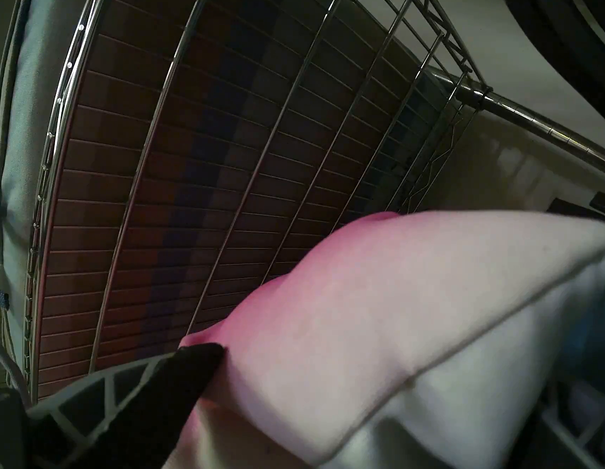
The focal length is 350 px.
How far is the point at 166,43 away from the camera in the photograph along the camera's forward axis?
0.196 m

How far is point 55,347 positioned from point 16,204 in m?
0.114

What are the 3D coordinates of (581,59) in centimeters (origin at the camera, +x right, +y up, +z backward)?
(9.9, 6.5, -10.5)

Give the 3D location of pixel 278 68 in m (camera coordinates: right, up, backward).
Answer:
(-0.018, 0.125, -0.259)

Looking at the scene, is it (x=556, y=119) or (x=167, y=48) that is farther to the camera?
(x=556, y=119)

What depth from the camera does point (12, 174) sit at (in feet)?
0.722

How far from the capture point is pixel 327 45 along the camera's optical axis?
0.275 meters

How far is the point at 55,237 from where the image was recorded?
0.695 ft

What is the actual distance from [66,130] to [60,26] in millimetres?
65

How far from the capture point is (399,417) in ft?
0.215

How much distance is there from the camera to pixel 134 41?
18.3 centimetres

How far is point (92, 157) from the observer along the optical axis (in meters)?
0.203

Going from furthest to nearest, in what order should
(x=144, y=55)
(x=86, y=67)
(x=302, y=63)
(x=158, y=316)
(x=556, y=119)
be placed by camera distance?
(x=556, y=119)
(x=158, y=316)
(x=302, y=63)
(x=144, y=55)
(x=86, y=67)

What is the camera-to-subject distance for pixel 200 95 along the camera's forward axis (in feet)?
0.755

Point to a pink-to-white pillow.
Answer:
(419, 299)

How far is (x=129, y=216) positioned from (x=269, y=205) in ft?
0.430

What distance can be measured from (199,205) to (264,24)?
0.459 feet

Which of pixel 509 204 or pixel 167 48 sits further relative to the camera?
pixel 509 204
